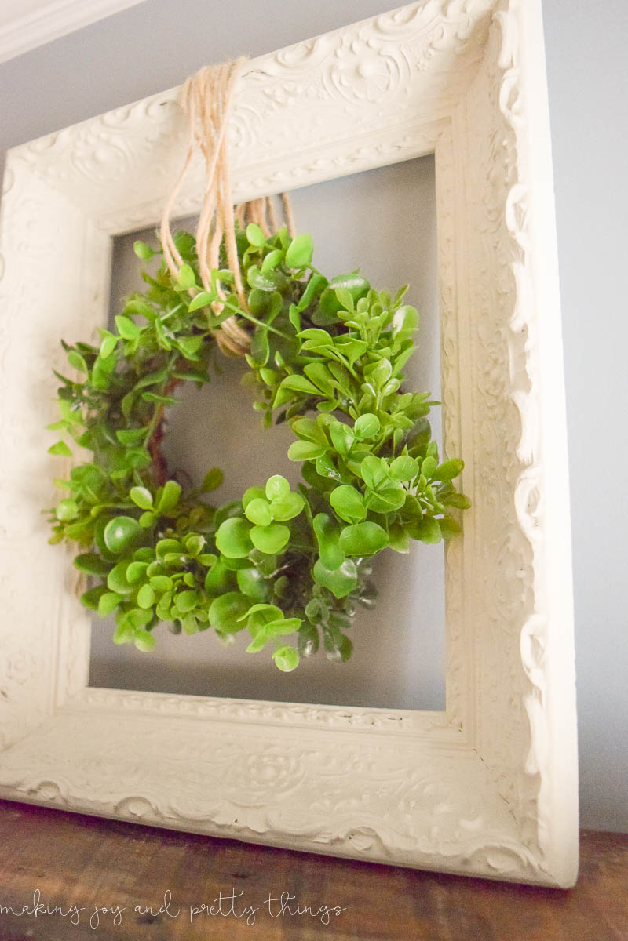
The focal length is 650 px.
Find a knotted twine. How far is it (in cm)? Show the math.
Location: (217, 192)
Opposite edges: (208, 67), (228, 350)
Span in pixels = sqrt((228 - 208)**2 + (350 - 67)**2) = 284 px
Physical span ~ 16.5 cm
Depth = focal length * physical span / span in pixels = 650 * 16.5 / 284 = 37.8 cm
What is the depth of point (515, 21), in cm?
32.1
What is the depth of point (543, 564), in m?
0.275
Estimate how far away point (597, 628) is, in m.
0.328
